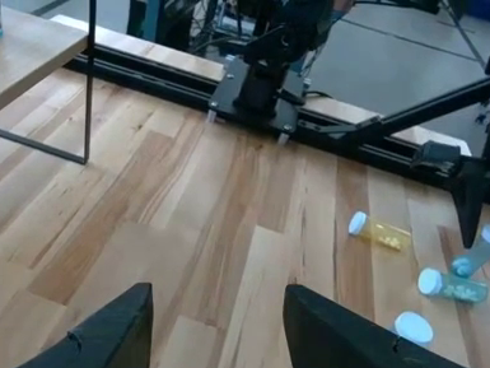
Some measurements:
(1) Quick question: up or down in the image to get the gripper closer to the white cap at 413,329?
(A) up
(B) down
Solution: B
(2) Suppose the small yellow bottle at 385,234 doesn't move. Would the white cap at 413,329 have to travel farther from the camera or closer to the camera to reach it?
(A) farther
(B) closer
Solution: A
(3) Which way, up or down in the image, would the small yellow bottle have to slide to end up at the white cap at 413,329?
(A) down
(B) up
Solution: A
(4) If the camera stays put, does the small yellow bottle need to go right or left to end up horizontally centred?
(A) left
(B) right
Solution: A
(5) Seen in this image, does the gripper lie right or left of the white cap at 413,329?
(A) right
(B) left
Solution: B
